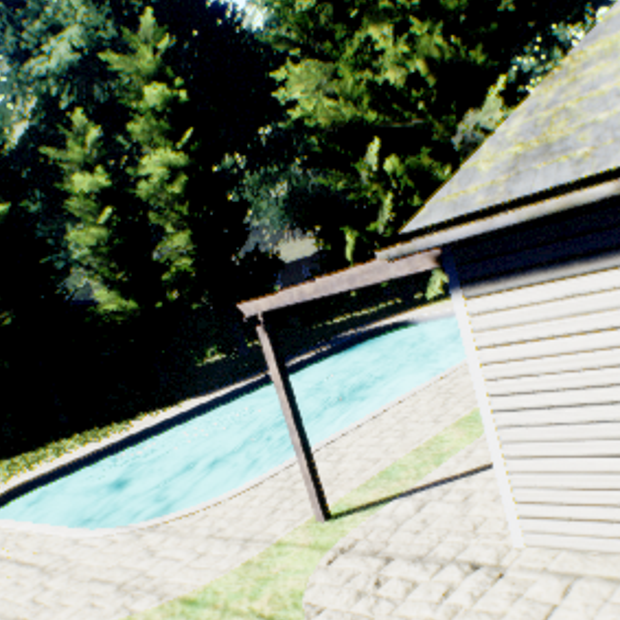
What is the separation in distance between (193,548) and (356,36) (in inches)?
1099

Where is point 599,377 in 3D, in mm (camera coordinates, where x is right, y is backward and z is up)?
(2558, -6230, -638)

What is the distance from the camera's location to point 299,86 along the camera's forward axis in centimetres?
3677

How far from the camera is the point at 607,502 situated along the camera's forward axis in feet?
21.0

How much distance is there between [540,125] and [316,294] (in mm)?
3191

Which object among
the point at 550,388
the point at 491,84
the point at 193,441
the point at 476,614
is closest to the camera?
the point at 476,614

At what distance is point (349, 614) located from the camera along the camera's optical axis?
264 inches

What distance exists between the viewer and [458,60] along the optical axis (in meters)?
32.0

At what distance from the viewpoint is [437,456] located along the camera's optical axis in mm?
10940

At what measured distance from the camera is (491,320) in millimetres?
6814

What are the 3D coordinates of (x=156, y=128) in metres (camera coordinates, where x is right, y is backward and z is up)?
(-7.36, -35.15, 8.38)

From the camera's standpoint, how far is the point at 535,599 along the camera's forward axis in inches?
239

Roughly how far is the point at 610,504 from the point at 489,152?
11.4ft

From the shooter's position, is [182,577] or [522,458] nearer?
[522,458]

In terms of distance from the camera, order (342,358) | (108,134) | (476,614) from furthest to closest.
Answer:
(108,134)
(342,358)
(476,614)

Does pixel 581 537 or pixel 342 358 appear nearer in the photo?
pixel 581 537

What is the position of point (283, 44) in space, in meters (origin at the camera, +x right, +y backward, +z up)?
(-1.34, -37.15, 12.74)

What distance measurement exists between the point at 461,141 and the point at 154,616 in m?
28.6

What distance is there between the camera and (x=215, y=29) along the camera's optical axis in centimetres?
4776

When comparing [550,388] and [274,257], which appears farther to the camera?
[274,257]

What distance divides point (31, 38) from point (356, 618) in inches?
1638

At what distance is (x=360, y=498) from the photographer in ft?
32.9

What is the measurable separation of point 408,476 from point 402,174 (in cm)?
2468
